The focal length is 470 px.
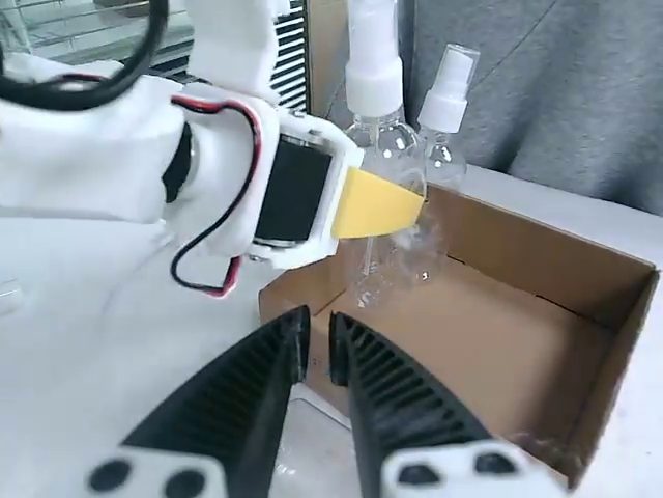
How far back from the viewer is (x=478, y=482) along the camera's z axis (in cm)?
7.0

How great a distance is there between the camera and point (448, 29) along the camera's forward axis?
40.3 cm

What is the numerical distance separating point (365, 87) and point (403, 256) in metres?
0.131

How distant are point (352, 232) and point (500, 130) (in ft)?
1.092

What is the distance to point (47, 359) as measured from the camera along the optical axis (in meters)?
0.261

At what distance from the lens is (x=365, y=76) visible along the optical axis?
0.619 ft

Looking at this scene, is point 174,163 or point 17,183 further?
point 174,163

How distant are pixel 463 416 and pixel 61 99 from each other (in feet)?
0.303

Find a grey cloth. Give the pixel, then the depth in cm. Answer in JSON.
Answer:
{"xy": [558, 93], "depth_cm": 38.3}

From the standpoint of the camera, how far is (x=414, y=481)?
71 mm

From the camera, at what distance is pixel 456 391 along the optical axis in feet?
0.825

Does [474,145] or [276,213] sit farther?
[474,145]

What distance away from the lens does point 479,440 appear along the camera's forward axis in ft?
0.268

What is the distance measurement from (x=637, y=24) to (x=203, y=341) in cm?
35.9

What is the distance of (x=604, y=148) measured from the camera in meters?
0.389

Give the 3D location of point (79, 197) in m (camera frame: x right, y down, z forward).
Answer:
(-0.053, -0.010, 0.095)

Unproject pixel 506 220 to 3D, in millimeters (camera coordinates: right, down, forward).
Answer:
(104, -18, 291)

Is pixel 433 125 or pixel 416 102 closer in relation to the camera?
pixel 433 125

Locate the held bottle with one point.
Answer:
[388, 244]
